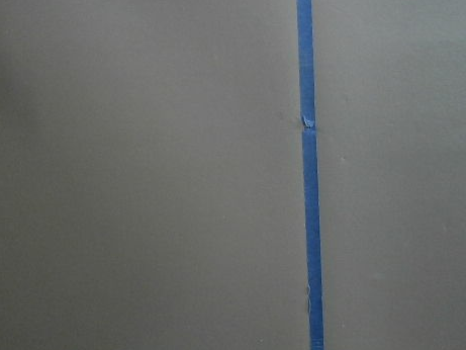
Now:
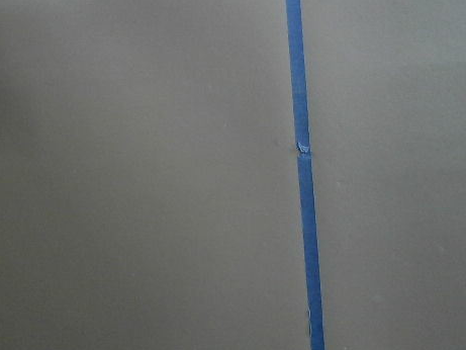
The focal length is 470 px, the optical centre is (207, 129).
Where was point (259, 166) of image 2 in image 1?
[263, 140]
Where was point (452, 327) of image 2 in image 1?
[452, 307]
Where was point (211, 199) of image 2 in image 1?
[214, 172]
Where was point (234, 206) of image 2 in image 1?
[236, 180]
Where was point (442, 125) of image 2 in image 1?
[449, 103]
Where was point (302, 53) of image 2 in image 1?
[311, 25]
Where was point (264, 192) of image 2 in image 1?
[267, 166]
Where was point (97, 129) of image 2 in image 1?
[99, 98]
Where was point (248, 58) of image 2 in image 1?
[255, 29]
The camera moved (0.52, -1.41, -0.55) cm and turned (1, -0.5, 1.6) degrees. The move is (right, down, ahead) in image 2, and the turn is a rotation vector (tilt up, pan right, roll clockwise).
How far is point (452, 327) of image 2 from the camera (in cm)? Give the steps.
Match in image 1: (452, 307)
Lens distortion: small
With the camera's turn undone = (452, 307) rotated by (-1, 0.5, -1.6) degrees = (464, 310)
Shift in y = 310 - 327 = -17 px
Pixels from centre = 310 - 129 = 181 px
Depth = (focal length * move down - pixels from centre * move ahead) / shift = (470 * (-1.41) - 181 * (-0.55)) / (-17) = (-662.7 - (-99.55)) / (-17) = -563.15 / (-17) = 33.1 cm
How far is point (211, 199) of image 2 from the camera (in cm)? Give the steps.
Match in image 1: (214, 172)
Lens distortion: small
With the camera's turn undone = (214, 172) rotated by (-1, 0.5, -1.6) degrees = (219, 180)
Shift in y = 180 - 199 = -19 px
Pixels from centre = 180 - 129 = 51 px
Depth = (focal length * move down - pixels from centre * move ahead) / shift = (470 * (-1.41) - 51 * (-0.55)) / (-19) = (-662.7 - (-28.05)) / (-19) = -634.65 / (-19) = 33.4 cm
